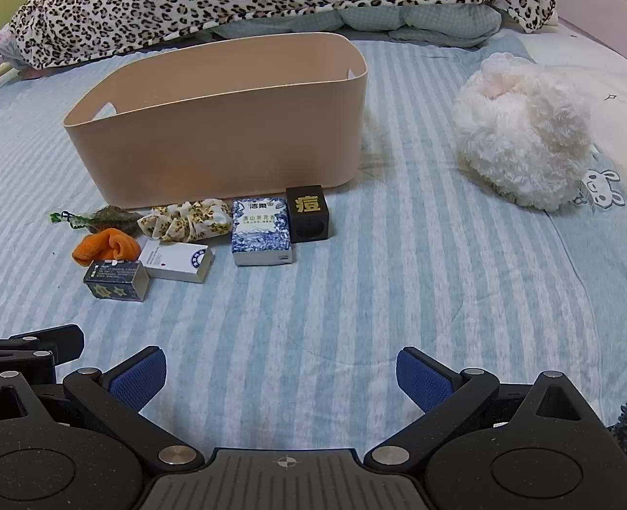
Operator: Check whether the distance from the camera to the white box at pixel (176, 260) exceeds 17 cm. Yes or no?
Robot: yes
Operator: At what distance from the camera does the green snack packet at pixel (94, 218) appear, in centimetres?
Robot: 27.4 cm
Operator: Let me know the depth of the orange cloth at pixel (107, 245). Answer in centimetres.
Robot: 27.6 cm
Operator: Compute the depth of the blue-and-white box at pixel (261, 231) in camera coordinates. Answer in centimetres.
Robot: 28.8 cm
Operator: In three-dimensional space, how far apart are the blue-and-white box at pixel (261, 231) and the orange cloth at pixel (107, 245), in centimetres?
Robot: 13.5 cm
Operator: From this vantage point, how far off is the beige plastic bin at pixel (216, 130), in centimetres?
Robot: 27.8 cm
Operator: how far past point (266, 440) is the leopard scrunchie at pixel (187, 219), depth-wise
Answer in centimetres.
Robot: 8.6 cm
